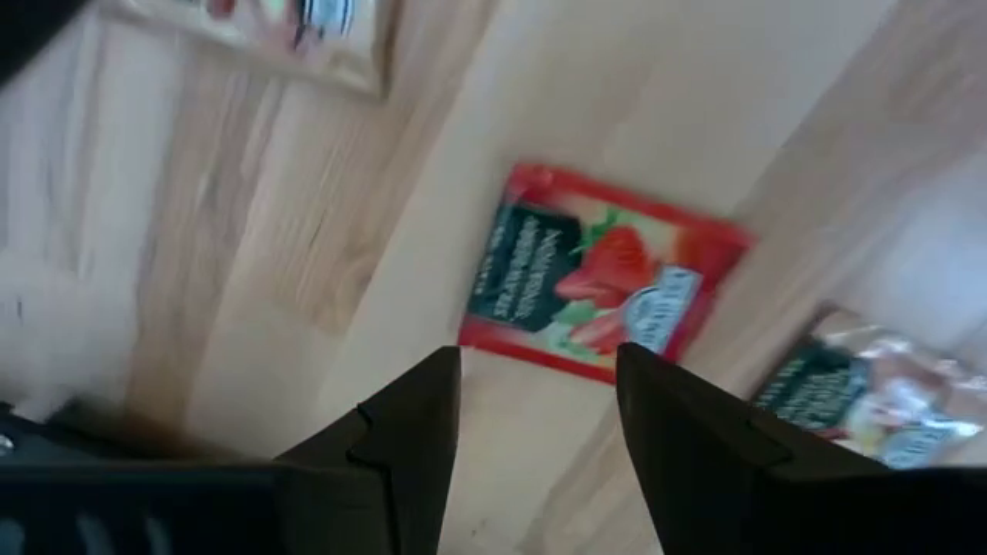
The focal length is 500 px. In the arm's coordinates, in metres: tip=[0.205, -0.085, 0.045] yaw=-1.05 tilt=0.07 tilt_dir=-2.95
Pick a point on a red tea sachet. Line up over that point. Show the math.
Red tea sachet: at (599, 276)
Where the gripper would land: (532, 272)
Gap right in the picture: about 0.021 m
Gap up in the picture: about -0.001 m
Picture right, in the arm's axes = (cos(yaw), sin(yaw)) = (cos(-1.05), sin(-1.05)) = (0.498, -0.867)
Picture up, in the arm's axes = (-sin(yaw), cos(yaw)) = (0.867, 0.498)
Move = gap right * picture right + gap up * picture up = 0.021 * (0.498, -0.867) + (-0.001) * (0.867, 0.498) = (0.010, -0.019) m
New position = tip + move = (0.205, -0.085) + (0.010, -0.019) = (0.215, -0.104) m
Length of the move = sqrt(0.010^2 + (-0.019)^2) = 0.021 m
Lined up to begin with (within 0.02 m)? 0.021 >= 0.02, so no
